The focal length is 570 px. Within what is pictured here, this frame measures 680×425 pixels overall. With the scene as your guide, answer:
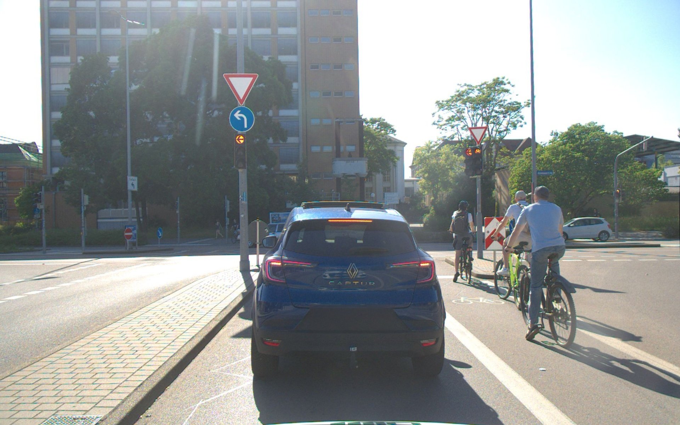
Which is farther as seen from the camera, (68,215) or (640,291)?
(68,215)

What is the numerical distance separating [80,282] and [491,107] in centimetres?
6319

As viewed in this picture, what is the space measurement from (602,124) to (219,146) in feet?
108

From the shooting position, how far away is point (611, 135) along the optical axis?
42.5 metres

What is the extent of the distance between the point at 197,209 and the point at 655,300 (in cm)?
4555

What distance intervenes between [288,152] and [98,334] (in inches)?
2903

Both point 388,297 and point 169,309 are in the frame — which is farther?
point 169,309

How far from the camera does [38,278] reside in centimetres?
1529

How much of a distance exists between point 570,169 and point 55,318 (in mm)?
39744

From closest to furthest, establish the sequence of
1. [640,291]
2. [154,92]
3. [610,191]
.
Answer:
1. [640,291]
2. [610,191]
3. [154,92]

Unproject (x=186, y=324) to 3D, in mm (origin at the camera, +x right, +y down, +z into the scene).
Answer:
(-1979, 1361, 7092)

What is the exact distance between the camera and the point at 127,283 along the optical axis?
1288 cm

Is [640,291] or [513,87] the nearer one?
[640,291]

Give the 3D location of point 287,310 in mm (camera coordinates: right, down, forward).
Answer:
(-489, 818, 4850)

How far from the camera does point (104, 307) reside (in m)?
9.23

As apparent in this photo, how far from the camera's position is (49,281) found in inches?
559

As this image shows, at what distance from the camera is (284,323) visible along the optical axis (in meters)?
4.81

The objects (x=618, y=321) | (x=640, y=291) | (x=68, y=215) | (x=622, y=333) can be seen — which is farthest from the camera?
(x=68, y=215)

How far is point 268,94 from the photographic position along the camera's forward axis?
54.3 meters

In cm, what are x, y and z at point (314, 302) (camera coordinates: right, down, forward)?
(-26, 75, 479)

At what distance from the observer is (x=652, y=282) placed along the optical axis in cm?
1228

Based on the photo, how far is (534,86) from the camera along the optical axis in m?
25.8

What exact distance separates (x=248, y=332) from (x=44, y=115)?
3224 inches
